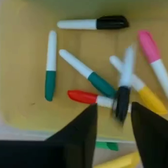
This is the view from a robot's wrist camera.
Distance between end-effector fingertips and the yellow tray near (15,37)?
18.1 cm.
